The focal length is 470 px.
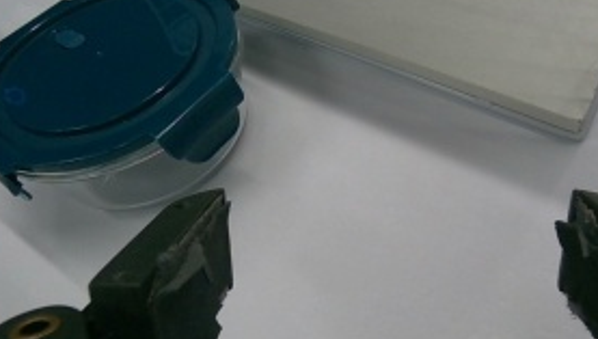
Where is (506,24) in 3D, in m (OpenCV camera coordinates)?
(0.134, -0.093, 0.292)

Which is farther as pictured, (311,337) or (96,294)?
(311,337)

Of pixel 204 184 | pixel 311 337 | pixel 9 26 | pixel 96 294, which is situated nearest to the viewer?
pixel 96 294

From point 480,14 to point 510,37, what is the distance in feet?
0.101

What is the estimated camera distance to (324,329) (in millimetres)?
219

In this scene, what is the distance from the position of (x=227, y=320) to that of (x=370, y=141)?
129 millimetres

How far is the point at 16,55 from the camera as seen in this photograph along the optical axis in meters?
0.284

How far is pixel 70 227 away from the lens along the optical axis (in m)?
0.293

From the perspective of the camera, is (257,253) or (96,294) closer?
(96,294)

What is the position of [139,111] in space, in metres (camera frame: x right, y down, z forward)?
(-0.075, -0.028, 0.236)

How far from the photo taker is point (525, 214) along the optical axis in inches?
9.01

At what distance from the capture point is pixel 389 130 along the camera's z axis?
28.3 centimetres

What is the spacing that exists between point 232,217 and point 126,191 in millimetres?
70

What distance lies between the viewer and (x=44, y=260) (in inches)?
11.11

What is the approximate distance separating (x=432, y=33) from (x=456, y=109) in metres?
0.057

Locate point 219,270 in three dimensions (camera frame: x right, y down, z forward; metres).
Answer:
(-0.015, 0.020, 0.092)

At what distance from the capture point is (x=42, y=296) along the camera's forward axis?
0.268 meters

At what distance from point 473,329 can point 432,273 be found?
0.033 m

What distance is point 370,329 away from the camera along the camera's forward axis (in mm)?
214

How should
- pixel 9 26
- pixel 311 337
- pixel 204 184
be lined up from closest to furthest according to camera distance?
pixel 311 337 < pixel 204 184 < pixel 9 26

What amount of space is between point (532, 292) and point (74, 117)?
0.234m

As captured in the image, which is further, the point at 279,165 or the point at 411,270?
the point at 279,165

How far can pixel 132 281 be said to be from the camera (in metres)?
0.068
